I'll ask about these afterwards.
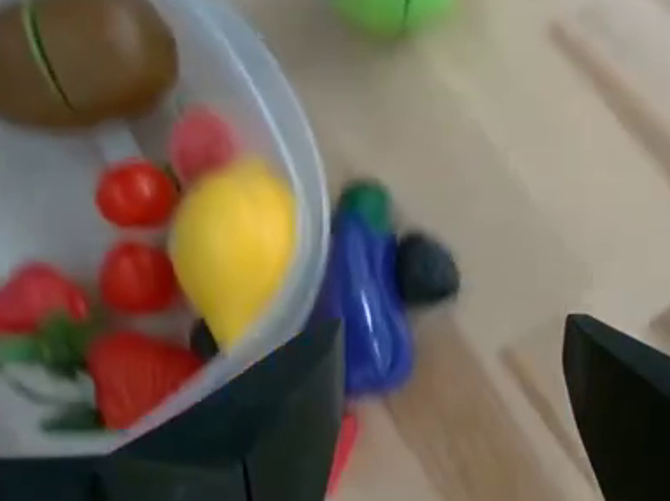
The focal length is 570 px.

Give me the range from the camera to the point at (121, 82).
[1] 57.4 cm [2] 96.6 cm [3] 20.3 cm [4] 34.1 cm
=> 3
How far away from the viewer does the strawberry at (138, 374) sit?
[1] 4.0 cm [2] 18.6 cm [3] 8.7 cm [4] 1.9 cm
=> 2
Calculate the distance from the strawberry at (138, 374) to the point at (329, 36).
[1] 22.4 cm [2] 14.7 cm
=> 2
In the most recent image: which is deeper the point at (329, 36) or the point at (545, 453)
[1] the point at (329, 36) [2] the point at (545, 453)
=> 1
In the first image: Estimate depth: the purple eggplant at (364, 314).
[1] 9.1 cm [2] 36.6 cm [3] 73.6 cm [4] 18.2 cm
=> 4
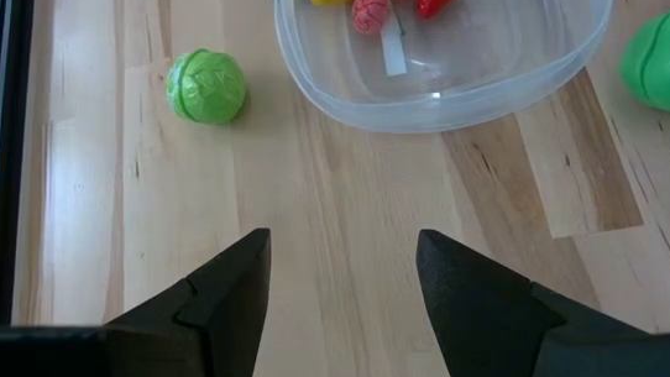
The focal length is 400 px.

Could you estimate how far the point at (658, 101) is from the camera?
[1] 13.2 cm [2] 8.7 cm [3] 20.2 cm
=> 3
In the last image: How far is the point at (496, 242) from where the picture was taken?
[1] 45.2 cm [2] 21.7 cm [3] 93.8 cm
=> 2
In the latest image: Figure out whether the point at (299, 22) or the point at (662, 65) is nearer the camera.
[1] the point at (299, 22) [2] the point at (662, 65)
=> 2
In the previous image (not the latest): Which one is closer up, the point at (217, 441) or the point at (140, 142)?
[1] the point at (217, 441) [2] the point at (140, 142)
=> 1
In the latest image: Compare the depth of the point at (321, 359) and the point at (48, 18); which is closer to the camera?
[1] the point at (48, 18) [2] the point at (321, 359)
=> 2
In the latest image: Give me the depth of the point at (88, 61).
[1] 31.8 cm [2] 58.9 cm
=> 1
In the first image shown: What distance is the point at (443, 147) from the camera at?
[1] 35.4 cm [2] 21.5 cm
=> 2
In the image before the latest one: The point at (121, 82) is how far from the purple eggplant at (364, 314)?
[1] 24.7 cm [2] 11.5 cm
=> 2
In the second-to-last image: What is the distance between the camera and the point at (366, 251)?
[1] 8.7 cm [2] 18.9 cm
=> 2
